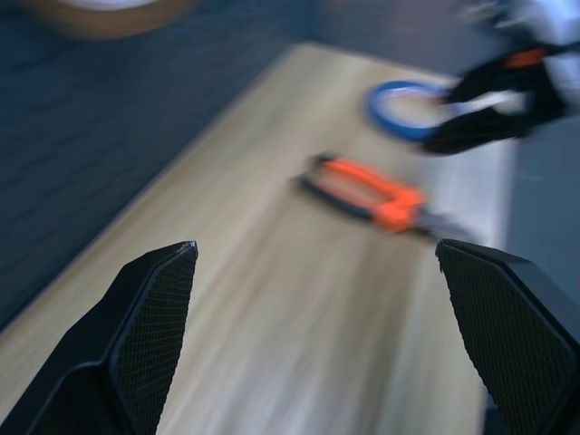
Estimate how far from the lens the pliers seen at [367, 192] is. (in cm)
About 31.6 cm.
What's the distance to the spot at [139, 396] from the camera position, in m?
About 0.064 m.
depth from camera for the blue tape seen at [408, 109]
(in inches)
About 16.2 in.
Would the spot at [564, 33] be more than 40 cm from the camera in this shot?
No.
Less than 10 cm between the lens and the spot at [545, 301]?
Yes.
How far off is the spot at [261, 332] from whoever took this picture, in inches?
About 9.3 in.
